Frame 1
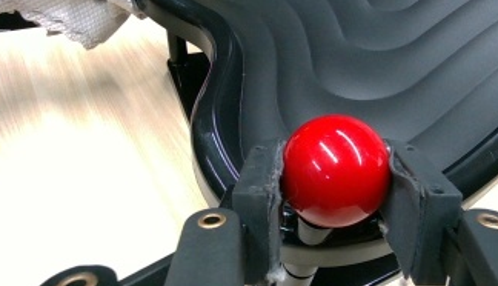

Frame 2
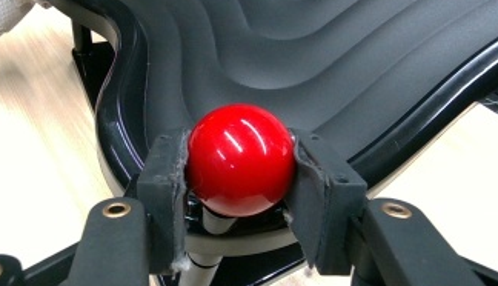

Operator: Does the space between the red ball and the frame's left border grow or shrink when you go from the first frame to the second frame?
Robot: Shrink
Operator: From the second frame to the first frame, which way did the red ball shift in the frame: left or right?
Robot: Right
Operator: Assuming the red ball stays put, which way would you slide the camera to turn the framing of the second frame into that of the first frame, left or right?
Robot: Left
